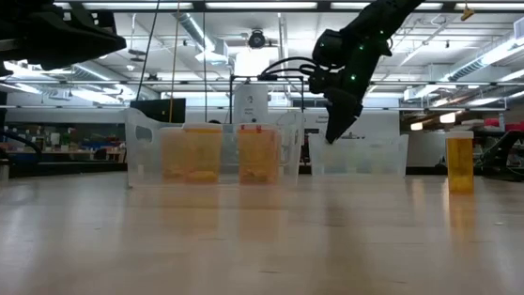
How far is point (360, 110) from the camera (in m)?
0.655
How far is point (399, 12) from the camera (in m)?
0.563
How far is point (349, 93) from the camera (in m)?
0.517
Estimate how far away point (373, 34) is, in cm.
58.6
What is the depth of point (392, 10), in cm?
55.5
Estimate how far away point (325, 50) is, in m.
0.629
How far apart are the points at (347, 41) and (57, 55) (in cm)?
47.6
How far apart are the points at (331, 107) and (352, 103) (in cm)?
6.4
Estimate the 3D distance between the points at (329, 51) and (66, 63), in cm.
44.3
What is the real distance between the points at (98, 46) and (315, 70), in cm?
36.6
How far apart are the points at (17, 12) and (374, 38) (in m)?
0.543
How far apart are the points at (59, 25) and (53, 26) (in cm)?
0.8
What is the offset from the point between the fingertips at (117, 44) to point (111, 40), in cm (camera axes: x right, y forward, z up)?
-0.2, -0.9, 0.2
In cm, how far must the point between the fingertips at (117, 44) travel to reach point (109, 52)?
1.2
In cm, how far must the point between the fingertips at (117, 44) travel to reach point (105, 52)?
1.5
